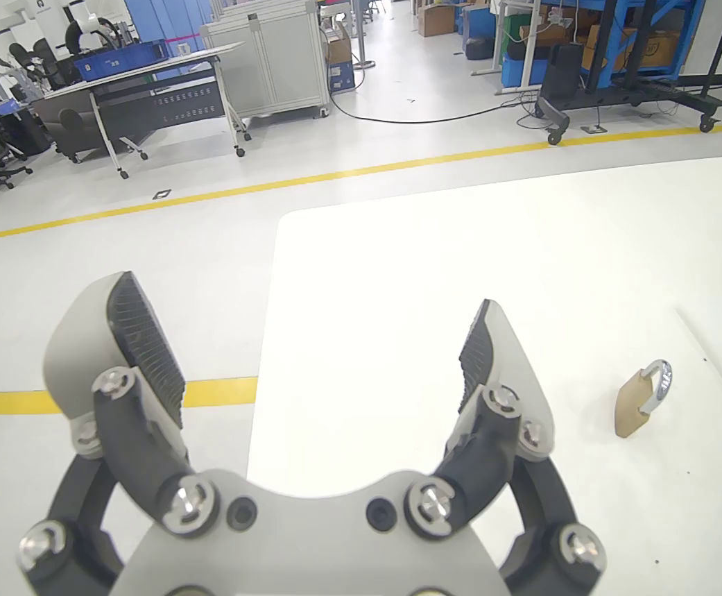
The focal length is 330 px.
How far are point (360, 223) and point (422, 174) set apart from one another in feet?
5.570

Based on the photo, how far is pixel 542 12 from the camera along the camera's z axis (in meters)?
2.512

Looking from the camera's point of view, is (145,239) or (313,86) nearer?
(145,239)

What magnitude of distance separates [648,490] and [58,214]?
310.9 cm

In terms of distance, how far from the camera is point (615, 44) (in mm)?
2099

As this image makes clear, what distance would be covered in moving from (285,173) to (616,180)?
2.015 metres

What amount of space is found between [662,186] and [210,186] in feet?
7.521

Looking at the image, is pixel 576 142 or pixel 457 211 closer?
pixel 457 211

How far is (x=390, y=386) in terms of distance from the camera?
312mm

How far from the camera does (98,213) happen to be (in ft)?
6.624

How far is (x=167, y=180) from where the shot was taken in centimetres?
226.2

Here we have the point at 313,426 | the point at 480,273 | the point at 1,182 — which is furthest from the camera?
the point at 1,182

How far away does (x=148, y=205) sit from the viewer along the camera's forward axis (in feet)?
6.613

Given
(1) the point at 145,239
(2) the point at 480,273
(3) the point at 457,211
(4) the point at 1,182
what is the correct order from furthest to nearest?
(4) the point at 1,182
(1) the point at 145,239
(3) the point at 457,211
(2) the point at 480,273

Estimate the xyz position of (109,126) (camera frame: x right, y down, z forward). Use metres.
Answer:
(-1.992, -1.366, 2.289)

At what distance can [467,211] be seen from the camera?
477 millimetres

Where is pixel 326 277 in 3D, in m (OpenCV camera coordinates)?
(-0.043, -0.025, 0.410)

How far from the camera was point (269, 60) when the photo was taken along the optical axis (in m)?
2.602

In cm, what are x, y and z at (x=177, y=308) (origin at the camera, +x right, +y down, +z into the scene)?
(-79.5, 4.8, 135.3)

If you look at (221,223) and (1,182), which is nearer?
(221,223)

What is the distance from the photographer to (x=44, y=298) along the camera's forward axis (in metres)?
1.443

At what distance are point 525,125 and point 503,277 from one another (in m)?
2.455
